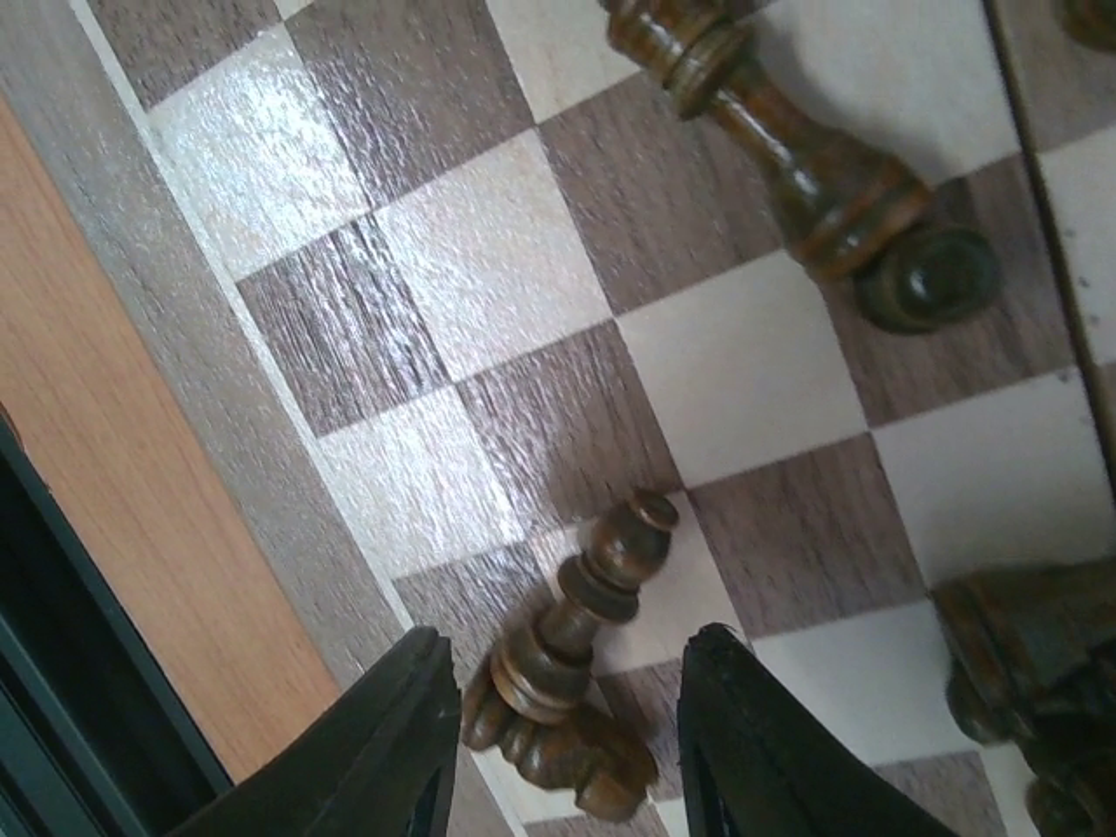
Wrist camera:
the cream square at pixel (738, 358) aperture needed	1 inch
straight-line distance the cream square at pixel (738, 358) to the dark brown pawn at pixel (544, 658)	2 inches
